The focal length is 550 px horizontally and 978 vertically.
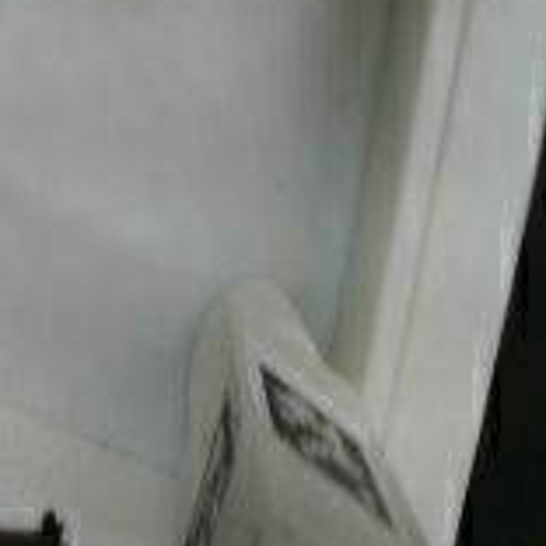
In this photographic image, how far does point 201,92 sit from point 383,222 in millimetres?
47

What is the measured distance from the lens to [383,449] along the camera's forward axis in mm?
123

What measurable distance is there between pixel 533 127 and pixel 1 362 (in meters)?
0.127

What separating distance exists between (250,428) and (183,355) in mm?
71

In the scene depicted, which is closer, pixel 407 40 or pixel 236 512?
pixel 236 512

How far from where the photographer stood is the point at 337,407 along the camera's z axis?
4.17 inches

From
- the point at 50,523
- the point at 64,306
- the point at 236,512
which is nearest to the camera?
the point at 236,512

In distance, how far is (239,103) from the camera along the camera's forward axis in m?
0.136

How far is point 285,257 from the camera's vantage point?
14.1cm

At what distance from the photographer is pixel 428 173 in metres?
0.117

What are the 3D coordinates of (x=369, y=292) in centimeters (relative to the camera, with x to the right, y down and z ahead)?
(2.2, 0.2, 12.6)

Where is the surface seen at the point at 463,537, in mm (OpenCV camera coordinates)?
(54, 42, 160)

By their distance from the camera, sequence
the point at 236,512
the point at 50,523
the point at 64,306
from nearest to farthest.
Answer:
the point at 236,512 < the point at 50,523 < the point at 64,306

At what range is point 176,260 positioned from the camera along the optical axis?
0.454 feet

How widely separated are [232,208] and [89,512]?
5.2 cm

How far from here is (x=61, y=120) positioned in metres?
0.131

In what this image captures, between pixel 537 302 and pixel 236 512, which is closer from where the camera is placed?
pixel 236 512

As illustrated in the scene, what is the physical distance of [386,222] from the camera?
4.81 inches

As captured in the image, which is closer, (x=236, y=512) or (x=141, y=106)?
(x=236, y=512)

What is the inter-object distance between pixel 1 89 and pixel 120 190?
0.030 metres

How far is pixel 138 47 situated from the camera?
0.131 m

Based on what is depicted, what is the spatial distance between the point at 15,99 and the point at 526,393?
14.1 cm

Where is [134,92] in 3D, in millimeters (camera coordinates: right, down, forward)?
(-33, -24, 132)
